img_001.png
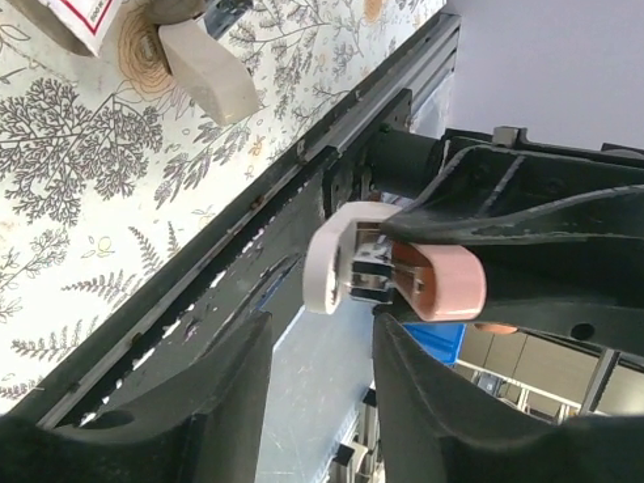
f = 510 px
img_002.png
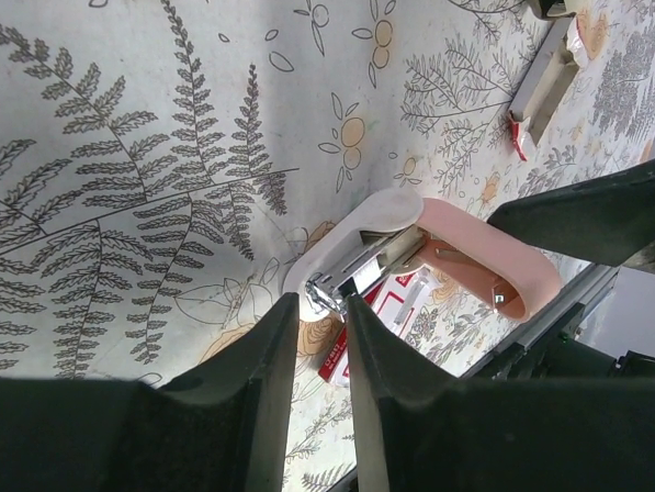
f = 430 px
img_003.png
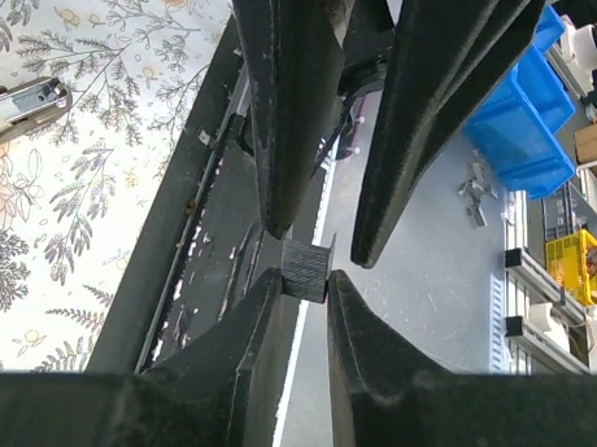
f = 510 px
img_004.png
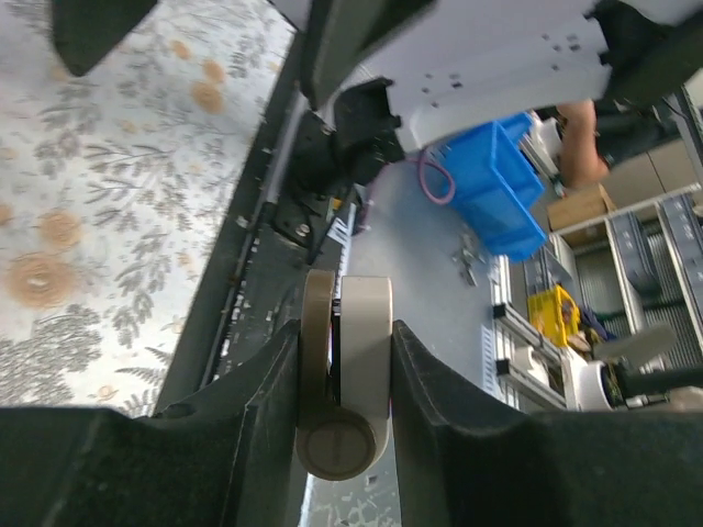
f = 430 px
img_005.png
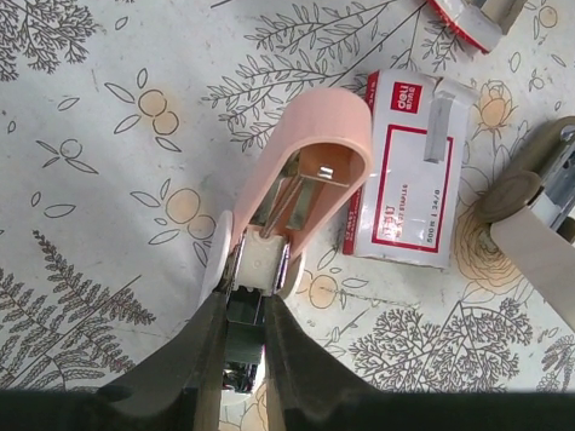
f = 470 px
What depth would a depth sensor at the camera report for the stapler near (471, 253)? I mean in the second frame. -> 14.2 cm
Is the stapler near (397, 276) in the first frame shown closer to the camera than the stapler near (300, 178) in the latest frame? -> no
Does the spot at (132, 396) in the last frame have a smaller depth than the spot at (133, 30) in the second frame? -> yes
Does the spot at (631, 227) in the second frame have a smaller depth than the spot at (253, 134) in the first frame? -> yes
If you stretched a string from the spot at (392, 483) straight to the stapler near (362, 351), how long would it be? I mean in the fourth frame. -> 42.3 cm
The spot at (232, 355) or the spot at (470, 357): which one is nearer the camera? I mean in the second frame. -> the spot at (232, 355)
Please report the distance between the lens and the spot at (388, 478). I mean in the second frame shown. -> 6.0 cm
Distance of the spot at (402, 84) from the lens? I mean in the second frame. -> 17.0 cm
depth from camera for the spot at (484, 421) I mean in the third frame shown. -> 3.2 cm
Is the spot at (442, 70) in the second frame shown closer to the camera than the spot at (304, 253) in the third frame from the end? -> no
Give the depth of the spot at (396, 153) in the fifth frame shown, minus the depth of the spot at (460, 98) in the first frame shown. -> -59.8 cm
